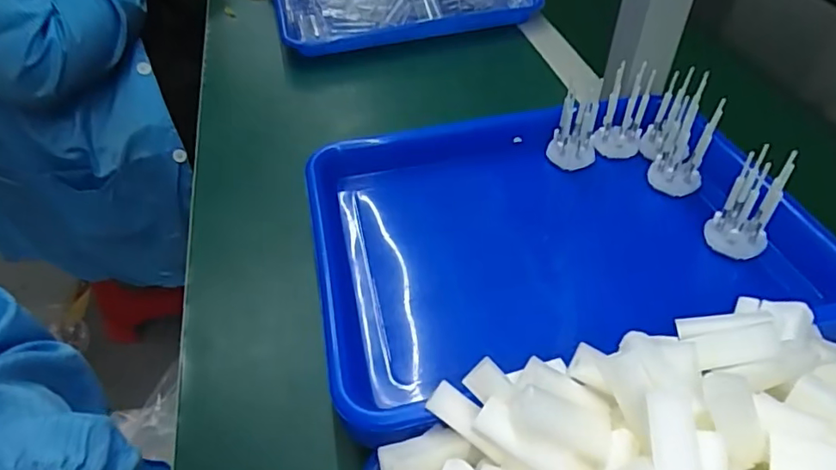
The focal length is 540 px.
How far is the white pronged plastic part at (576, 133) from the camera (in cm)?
44.6
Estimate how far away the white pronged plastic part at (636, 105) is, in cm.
45.3
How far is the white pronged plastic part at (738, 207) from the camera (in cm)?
36.3
